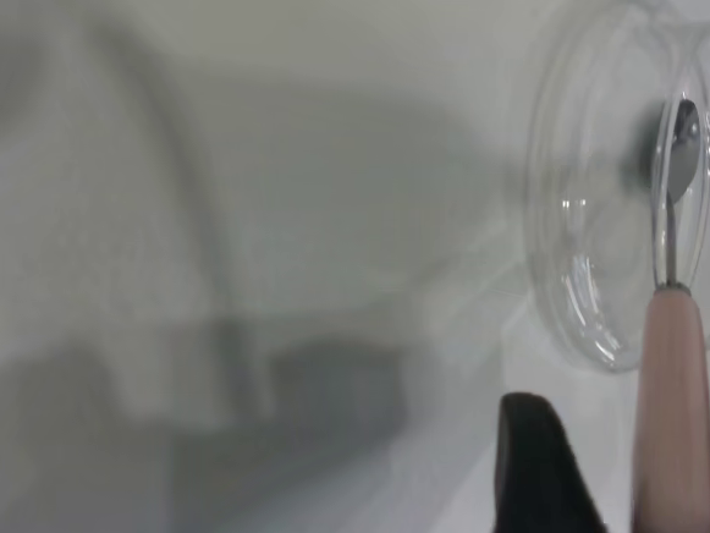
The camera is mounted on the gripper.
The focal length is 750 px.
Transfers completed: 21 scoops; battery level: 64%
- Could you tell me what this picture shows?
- A pink-handled spoon rests in a clear round container on a pale surface, with shadows across it and a dark gripper tip at the bottom edge.
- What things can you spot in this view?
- A clear container, a spoon, a dark gripper tip
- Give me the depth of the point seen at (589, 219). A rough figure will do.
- About 0.20 metres.
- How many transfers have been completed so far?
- So far, 21 scoops have been completed.
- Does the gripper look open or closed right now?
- Can't tell; only one dark tip is clear
